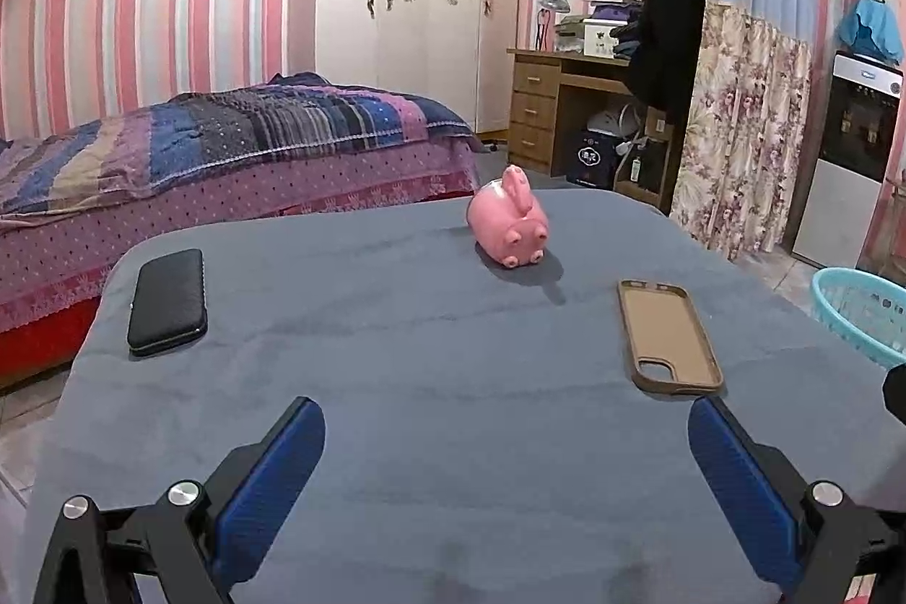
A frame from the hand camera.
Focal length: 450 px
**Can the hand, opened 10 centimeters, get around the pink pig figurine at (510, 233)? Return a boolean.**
true

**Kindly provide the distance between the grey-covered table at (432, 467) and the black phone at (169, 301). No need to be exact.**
approx. 29 centimeters

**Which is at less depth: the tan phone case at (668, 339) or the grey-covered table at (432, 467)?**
the grey-covered table

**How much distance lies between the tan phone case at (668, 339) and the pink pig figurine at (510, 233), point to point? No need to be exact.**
approx. 18 centimeters

